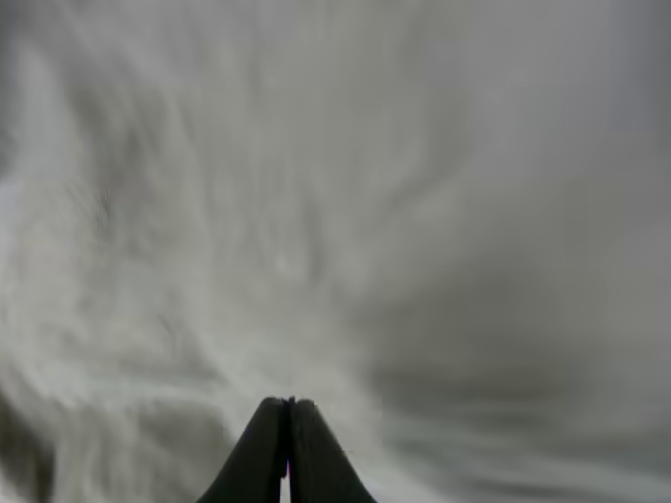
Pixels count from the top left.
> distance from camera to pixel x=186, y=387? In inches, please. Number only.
6.6
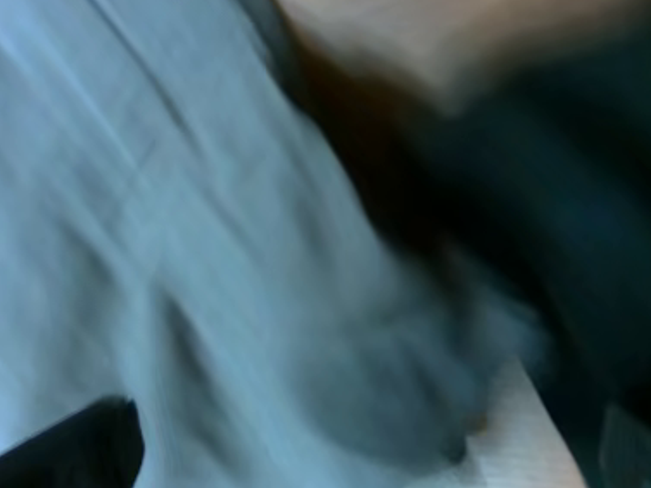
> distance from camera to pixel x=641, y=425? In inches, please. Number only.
3.2
